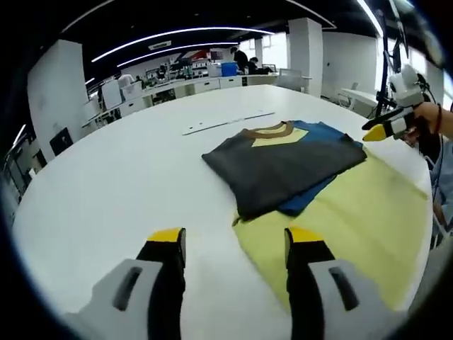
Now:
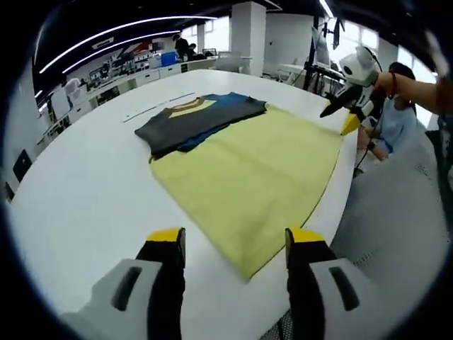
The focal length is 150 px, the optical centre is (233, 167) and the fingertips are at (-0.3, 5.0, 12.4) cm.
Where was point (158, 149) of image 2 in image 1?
[251, 207]
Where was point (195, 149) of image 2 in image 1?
[304, 213]
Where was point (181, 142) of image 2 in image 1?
[284, 198]
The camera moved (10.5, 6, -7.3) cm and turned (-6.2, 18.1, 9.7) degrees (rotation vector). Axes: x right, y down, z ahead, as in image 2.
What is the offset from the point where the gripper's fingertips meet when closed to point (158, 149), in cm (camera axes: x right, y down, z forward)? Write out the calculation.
Same point in image 1: (251, 207)
Lens distortion: too large to triangulate
Depth by eye: about 24.8 cm
Right of the camera: about -13.6 cm
Down from the camera: about -3.4 cm
Offset = (right, down, depth) - fingertips = (-13.6, -3.4, 24.8) - (-0.3, 5.0, 12.4) = (-13.3, -8.4, 12.4) cm
Would closing now pinch that exact spot? no
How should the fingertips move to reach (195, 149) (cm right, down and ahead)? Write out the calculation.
Same point in image 1: (304, 213)
Lens distortion: too large to triangulate
Depth by eye: about 25.8 cm
Right of the camera: about -6.8 cm
Down from the camera: about -3.3 cm
Offset = (right, down, depth) - fingertips = (-6.8, -3.3, 25.8) - (-0.3, 5.0, 12.4) = (-6.5, -8.3, 13.4) cm
Would closing now pinch that exact spot? no
